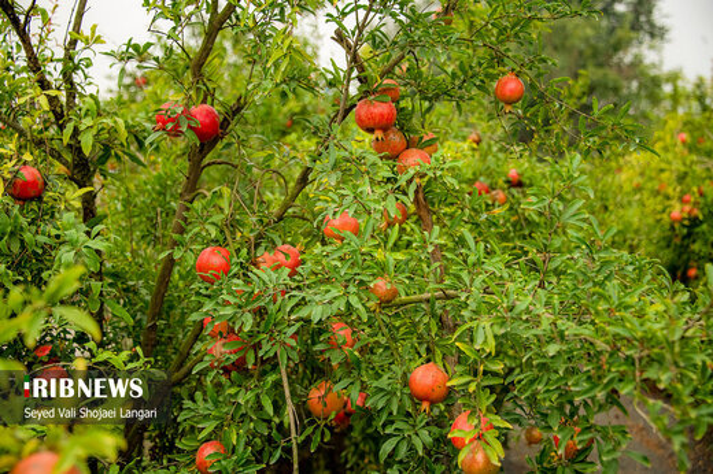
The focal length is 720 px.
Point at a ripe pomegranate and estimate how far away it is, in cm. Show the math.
Location: (428, 385)
Endpoints: (428, 363), (429, 410)
Apparent span = sqrt((429 - 428)^2 + (410 - 363)^2) = 47 px
True span: about 9.7 cm
Depth = focal length * true span / apparent span = 720 * 9.7 / 47 = 148.6 cm
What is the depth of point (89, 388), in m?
1.749
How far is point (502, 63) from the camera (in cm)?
184.9
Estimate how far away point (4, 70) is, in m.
1.929
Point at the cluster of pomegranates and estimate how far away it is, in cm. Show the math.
Location: (194, 119)
Endpoints: (156, 115), (220, 125)
Apparent span = sqrt((220 - 156)^2 + (125 - 115)^2) = 65 px
True span: about 15.8 cm
Depth = focal length * true span / apparent span = 720 * 15.8 / 65 = 175.0 cm
